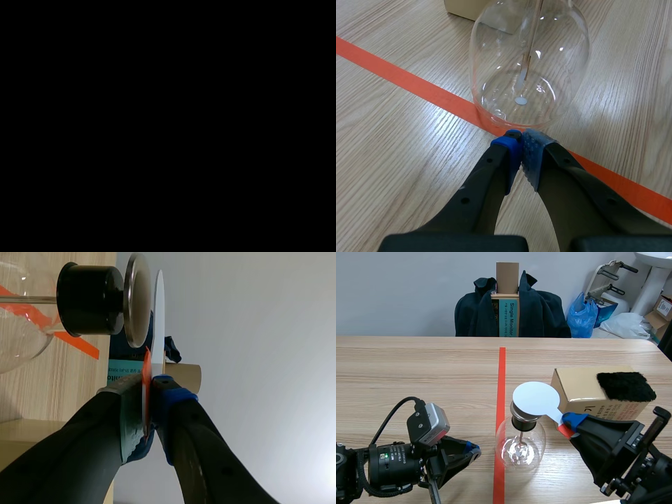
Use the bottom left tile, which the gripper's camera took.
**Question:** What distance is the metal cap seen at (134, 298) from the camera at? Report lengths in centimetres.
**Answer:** about 14cm

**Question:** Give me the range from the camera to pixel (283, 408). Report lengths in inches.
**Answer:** about 52in

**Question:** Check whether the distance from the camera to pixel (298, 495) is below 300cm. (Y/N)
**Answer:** Y

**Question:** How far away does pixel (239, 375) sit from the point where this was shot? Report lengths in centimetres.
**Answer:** about 123cm

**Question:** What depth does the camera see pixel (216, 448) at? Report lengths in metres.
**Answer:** about 0.07m

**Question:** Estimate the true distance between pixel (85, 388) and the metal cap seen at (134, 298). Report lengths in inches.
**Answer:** about 14in

